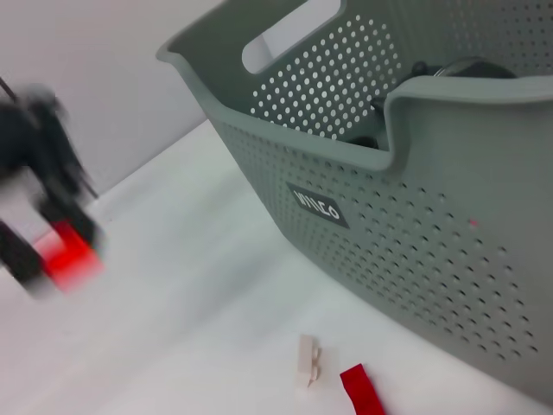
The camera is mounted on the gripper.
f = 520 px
Where in the image do you see the bin, and how far from the camera (in centimeters)? (415,234), 24 cm
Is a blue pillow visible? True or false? false
